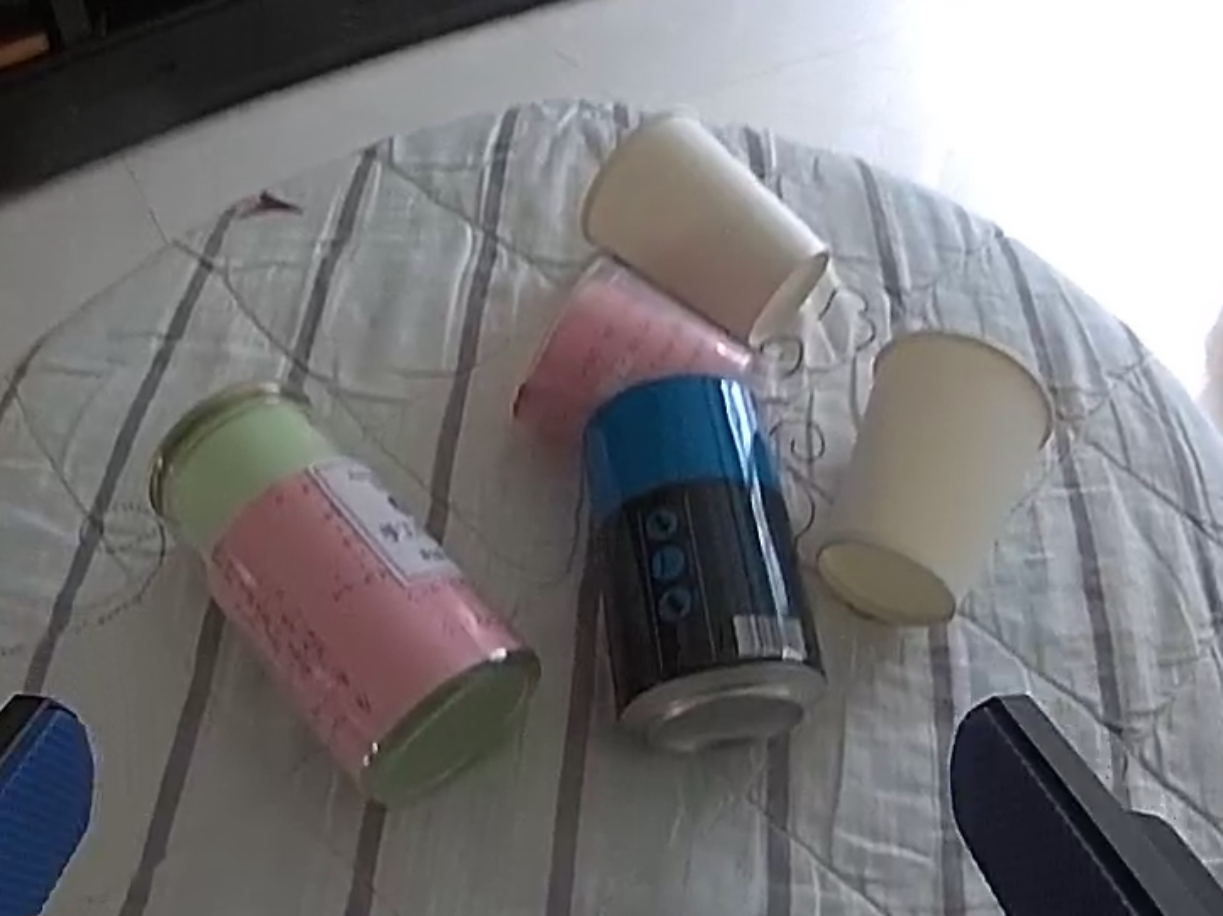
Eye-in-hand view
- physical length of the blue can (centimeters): 12.2
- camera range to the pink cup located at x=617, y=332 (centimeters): 36.8
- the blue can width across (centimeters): 6.3
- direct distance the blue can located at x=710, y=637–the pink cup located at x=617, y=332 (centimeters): 12.1
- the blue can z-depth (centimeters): 29.3
